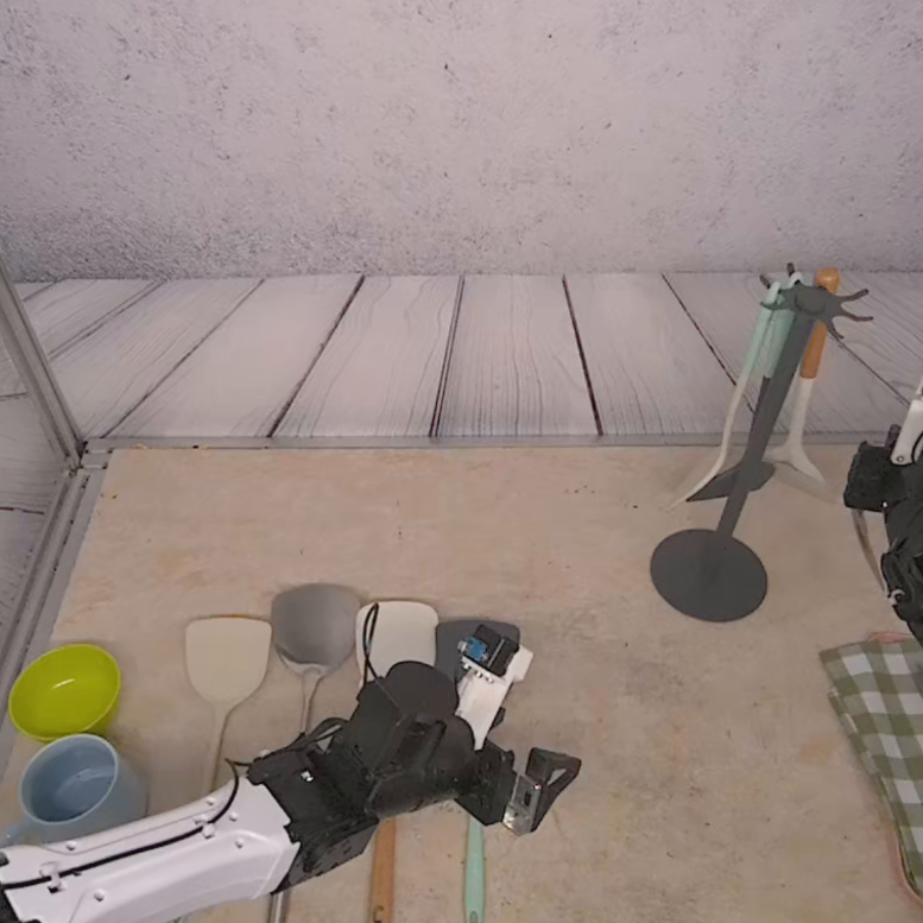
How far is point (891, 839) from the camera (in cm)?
86.8
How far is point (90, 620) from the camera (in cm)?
105.7
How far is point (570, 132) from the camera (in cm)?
95.1
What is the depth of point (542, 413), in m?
1.250
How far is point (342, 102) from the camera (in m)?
0.923
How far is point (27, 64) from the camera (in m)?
0.893
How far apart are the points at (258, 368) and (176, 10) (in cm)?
43.7
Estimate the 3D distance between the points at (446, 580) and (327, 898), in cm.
38.9
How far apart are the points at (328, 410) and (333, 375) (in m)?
0.062
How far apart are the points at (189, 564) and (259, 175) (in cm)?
46.8
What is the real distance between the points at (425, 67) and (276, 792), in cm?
70.7
